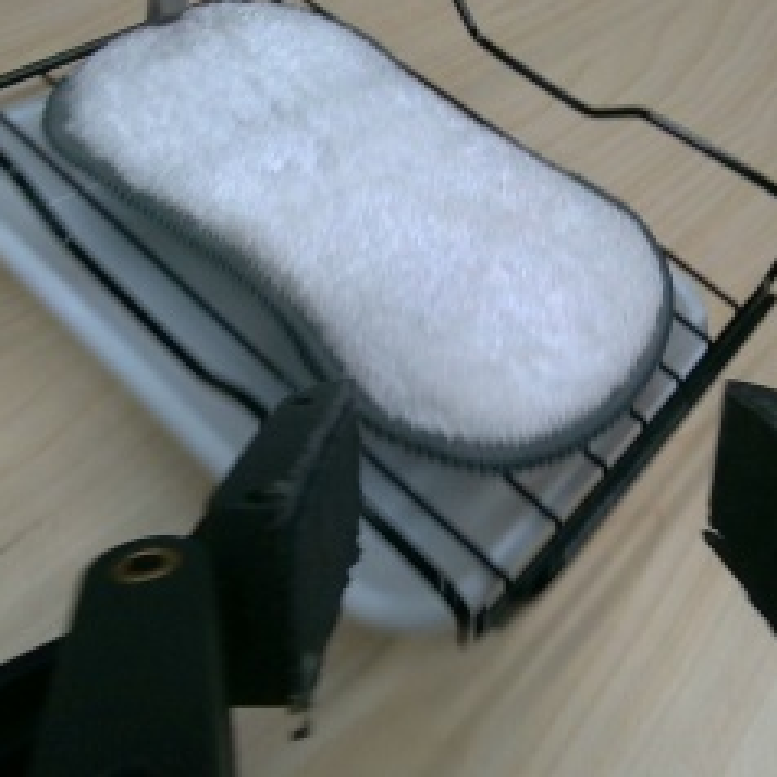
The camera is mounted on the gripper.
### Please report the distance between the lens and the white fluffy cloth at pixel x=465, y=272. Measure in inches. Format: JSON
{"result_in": 6.2}

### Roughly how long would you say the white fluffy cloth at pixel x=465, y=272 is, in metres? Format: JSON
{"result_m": 0.160}

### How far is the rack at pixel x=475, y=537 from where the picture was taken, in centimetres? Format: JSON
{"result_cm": 17.1}

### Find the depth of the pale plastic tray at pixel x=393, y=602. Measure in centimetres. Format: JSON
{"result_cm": 14.0}

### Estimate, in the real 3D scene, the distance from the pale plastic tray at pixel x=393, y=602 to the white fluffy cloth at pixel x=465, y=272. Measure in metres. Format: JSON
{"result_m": 0.072}

